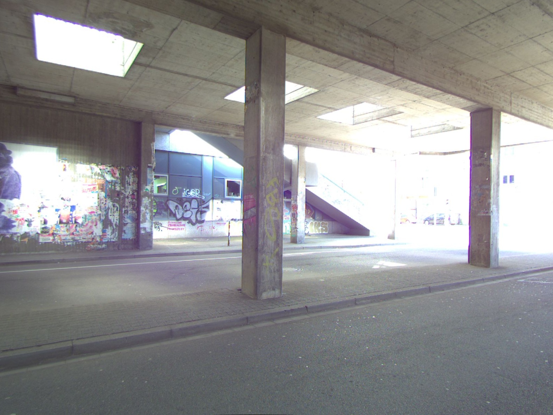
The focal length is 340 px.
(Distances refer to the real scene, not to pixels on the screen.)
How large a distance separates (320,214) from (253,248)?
659 inches

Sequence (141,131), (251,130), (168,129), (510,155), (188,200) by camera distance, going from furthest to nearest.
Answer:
(510,155), (188,200), (168,129), (141,131), (251,130)

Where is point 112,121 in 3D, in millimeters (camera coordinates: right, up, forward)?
(-5731, 2875, 11583)

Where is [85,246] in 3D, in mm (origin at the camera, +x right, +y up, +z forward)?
(-6457, -1271, 11158)

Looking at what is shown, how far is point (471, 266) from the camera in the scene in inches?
349

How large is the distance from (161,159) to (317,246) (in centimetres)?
831

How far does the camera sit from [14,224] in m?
10.0

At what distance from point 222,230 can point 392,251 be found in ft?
28.7

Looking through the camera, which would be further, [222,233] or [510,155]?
[510,155]

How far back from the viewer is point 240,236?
552 centimetres

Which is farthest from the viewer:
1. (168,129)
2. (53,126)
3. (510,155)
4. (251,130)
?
(510,155)

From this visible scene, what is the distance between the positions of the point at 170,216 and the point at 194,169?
100 inches

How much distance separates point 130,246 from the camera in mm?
11954

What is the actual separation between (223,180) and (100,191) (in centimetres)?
727

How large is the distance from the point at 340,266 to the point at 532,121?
7.66 m

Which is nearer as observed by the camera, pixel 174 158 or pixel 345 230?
pixel 174 158

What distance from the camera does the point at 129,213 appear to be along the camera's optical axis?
39.2 ft

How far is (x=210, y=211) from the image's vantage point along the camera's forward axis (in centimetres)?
1742

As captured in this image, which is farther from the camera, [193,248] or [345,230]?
[345,230]

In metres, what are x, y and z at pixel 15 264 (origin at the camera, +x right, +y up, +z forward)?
(-6.87, -1.44, 8.56)

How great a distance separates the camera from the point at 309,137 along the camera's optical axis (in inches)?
650

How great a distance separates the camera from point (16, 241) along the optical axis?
32.9 ft

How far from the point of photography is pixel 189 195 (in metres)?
16.8
